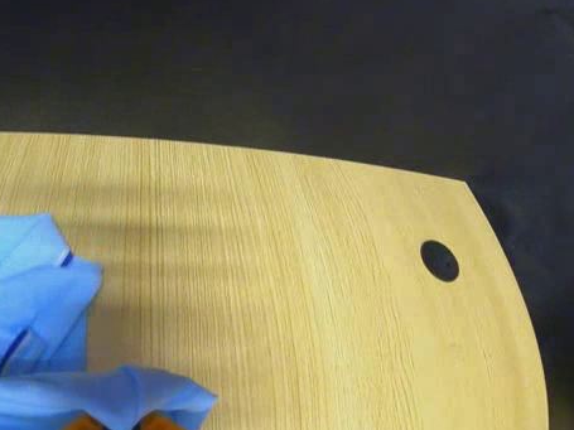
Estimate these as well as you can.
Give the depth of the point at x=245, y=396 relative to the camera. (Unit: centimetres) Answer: The camera is 25.1 cm from the point at x=245, y=396.
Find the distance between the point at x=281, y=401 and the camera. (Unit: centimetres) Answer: Roughly 25.9 cm.
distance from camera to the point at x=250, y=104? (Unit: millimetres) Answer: Roughly 369 mm.
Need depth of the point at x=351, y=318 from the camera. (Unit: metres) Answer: About 0.333 m from the camera.
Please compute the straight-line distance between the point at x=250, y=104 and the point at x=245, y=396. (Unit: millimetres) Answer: Around 281 mm.
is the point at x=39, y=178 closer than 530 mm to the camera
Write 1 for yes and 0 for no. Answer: 1
